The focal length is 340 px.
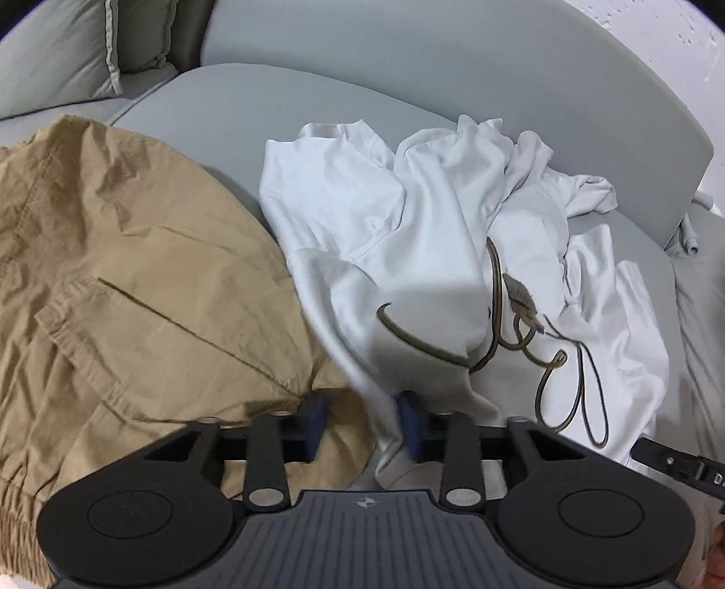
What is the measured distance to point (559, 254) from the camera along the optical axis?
0.290m

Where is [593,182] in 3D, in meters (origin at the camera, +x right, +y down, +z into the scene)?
(0.300, -0.169, 0.348)

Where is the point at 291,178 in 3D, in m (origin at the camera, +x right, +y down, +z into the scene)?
(-0.057, -0.099, 0.237)

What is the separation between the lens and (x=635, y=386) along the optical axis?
0.226 m

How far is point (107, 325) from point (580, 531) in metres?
0.191

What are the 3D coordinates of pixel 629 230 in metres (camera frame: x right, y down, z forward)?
(0.398, -0.121, 0.386)

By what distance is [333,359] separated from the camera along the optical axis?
0.469ft

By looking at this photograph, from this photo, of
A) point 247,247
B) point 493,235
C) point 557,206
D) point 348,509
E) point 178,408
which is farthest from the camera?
point 557,206

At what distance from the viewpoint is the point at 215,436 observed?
0.081 meters

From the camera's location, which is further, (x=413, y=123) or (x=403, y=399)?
(x=413, y=123)

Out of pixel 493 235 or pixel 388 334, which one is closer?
pixel 388 334

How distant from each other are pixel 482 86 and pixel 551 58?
0.122 metres

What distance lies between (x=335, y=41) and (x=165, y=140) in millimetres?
280

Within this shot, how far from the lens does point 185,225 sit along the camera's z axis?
163 millimetres

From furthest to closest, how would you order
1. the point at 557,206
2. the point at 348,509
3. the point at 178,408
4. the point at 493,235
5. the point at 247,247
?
the point at 557,206 → the point at 493,235 → the point at 247,247 → the point at 178,408 → the point at 348,509

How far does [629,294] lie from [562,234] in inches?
4.42

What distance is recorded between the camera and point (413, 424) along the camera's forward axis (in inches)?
3.95

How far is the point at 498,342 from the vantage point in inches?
7.86

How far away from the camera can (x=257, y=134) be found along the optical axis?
0.278m

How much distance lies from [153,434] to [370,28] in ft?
1.650

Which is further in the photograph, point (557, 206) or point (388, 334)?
point (557, 206)

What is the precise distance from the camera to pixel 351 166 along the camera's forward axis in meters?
0.236

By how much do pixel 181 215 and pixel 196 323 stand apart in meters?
0.069
